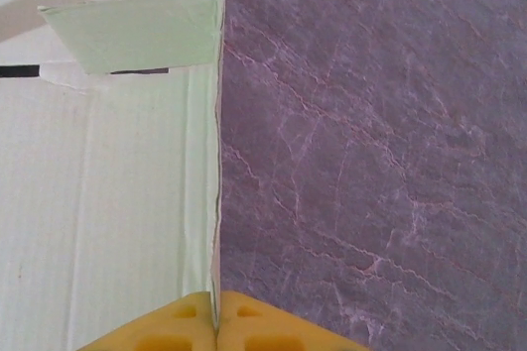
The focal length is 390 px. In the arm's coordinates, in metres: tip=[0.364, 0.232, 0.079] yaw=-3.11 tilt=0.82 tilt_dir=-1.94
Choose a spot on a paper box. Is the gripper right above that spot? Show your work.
Paper box: at (58, 172)
Going straight down, the gripper lands at: (178, 302)
Error right in the picture ~ -0.040 m
Error up in the picture ~ 0.041 m
Picture right, in the arm's axes = (cos(yaw), sin(yaw)) = (cos(-3.11), sin(-3.11)) = (-1.000, -0.032)
Picture up, in the arm's axes = (-sin(yaw), cos(yaw)) = (0.032, -1.000)
Move = error right * picture right + error up * picture up = -0.040 * (-1.000, -0.032) + 0.041 * (0.032, -1.000) = (0.041, -0.040) m
New position = tip + move = (0.364, 0.232) + (0.041, -0.040) = (0.405, 0.192) m
Distance to move = sqrt(0.041**2 + (-0.040)**2) = 0.057 m
Lined up (within 0.02 m)? 0.057 >= 0.02, so no
